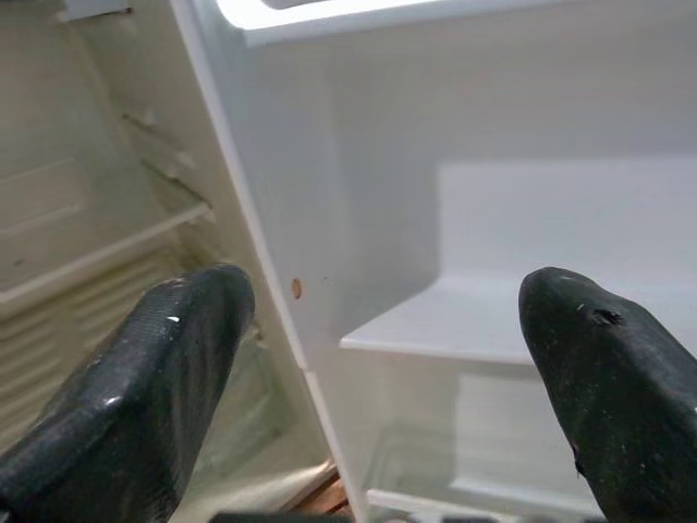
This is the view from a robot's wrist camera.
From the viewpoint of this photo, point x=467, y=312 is 0.320 metres away.
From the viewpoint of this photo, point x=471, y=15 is 0.174 metres away.
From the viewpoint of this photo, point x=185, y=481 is 0.071 metres away.
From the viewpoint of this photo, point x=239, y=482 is 0.639 metres away.
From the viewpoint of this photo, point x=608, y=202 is 0.272 metres away.
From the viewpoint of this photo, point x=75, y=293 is 0.646 metres away.
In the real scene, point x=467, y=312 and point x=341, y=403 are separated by 0.142 metres, point to point.
